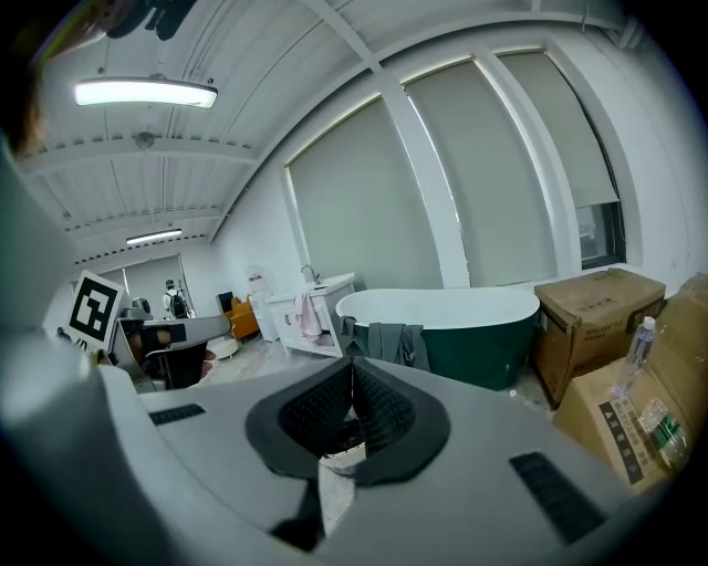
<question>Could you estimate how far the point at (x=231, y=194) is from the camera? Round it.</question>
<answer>Roughly 2.59 meters from the viewpoint.</answer>
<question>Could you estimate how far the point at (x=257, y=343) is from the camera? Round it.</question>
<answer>Roughly 2.63 meters from the viewpoint.</answer>
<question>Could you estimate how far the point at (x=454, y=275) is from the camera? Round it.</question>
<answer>Roughly 1.20 meters from the viewpoint.</answer>
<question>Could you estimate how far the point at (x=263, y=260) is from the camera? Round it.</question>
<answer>Roughly 2.63 meters from the viewpoint.</answer>
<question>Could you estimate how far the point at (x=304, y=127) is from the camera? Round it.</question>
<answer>Roughly 1.63 meters from the viewpoint.</answer>
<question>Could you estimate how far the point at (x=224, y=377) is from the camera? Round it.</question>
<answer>Roughly 1.62 meters from the viewpoint.</answer>
